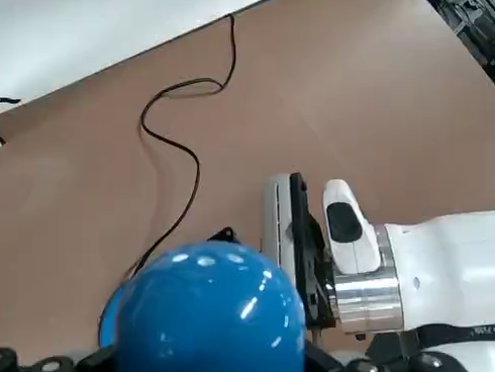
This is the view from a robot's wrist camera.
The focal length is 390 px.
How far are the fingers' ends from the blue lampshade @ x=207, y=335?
approx. 5.3 cm
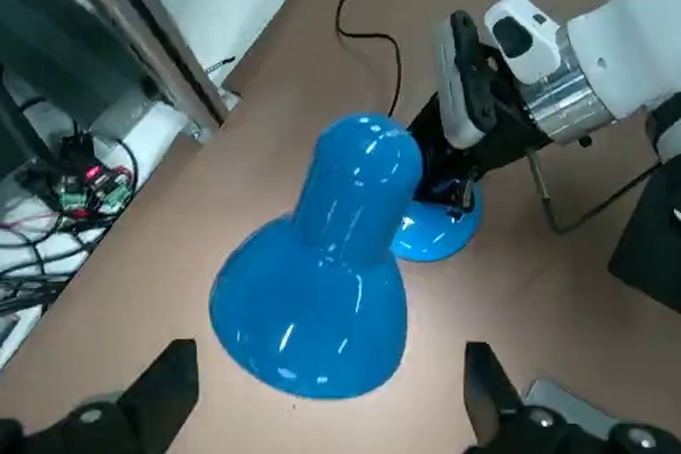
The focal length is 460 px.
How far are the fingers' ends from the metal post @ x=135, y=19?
approx. 33.4 cm
